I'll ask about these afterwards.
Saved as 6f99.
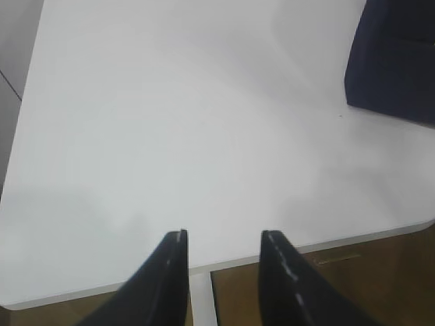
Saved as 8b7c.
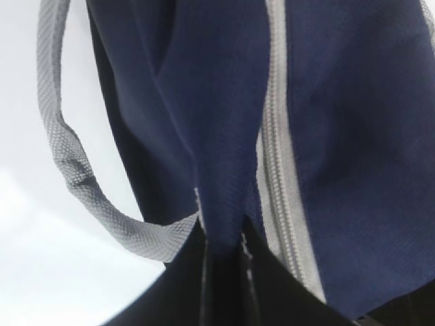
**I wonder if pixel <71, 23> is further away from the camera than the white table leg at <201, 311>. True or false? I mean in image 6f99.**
true

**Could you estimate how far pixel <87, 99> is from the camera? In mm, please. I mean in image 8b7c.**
Close to 381 millimeters.

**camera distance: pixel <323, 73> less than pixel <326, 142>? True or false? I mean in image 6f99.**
false

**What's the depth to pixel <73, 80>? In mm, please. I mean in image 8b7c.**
Depth: 380 millimeters.

